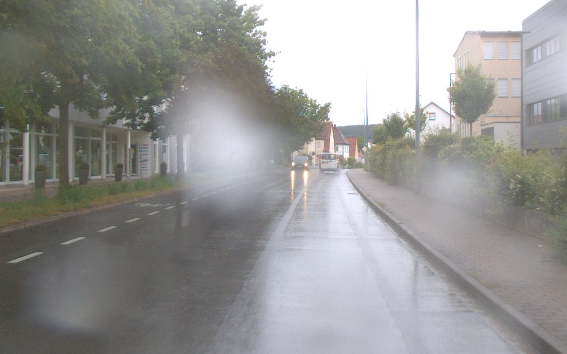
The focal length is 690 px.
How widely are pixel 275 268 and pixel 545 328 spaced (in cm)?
436

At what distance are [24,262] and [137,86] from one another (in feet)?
41.8

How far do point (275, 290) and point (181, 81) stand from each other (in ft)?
81.5

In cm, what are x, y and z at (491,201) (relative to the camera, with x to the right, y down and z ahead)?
(456, 52, 1495)

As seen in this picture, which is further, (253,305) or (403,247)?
(403,247)

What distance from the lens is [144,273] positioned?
29.7 feet

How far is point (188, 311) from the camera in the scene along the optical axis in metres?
6.95

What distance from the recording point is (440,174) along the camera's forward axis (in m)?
21.6

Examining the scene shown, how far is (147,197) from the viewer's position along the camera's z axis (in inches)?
925

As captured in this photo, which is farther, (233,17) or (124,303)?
(233,17)

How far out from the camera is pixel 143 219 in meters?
17.1

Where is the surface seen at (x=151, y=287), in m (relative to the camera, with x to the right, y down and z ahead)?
(-1.50, 1.20, 7.99)

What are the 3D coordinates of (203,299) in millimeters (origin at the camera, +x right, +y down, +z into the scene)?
(-852, 1242, 7461)

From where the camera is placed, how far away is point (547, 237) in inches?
371

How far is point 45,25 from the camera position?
12.7m

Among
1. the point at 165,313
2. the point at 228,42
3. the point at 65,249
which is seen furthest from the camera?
the point at 228,42

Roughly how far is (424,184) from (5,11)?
52.8ft

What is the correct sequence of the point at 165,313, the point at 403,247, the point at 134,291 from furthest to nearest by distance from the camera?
the point at 403,247 → the point at 134,291 → the point at 165,313

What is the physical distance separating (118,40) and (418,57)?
13.7 meters

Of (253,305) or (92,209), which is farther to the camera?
(92,209)

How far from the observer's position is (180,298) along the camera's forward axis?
7.53m

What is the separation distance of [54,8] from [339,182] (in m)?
50.8

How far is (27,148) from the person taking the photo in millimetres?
30818
